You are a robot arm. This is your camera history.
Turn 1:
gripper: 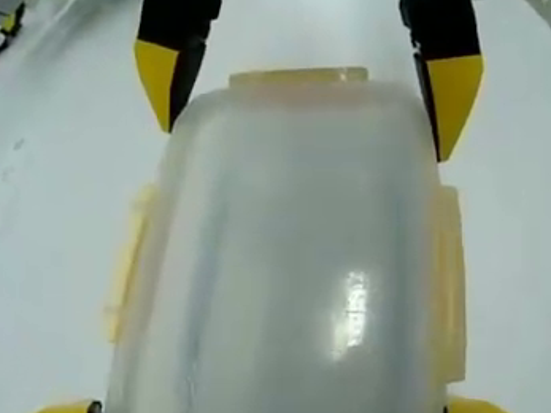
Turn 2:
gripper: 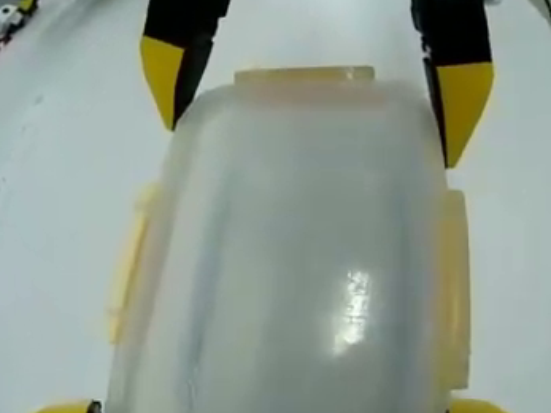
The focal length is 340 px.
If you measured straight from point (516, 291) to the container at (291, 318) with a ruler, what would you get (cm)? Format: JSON {"value_cm": 12.4}
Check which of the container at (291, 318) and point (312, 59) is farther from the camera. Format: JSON {"value": "point (312, 59)"}
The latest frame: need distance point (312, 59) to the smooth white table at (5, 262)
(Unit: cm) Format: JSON {"value_cm": 30.8}
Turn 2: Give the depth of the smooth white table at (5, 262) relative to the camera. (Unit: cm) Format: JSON {"value_cm": 22.0}
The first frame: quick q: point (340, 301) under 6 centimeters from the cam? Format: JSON {"value": false}
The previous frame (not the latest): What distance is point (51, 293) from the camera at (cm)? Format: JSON {"value_cm": 19.6}
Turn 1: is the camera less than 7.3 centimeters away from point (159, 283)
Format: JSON {"value": false}
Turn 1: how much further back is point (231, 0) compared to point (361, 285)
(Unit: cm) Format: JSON {"value_cm": 19.6}
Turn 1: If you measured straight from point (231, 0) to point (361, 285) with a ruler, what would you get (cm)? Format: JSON {"value_cm": 34.7}
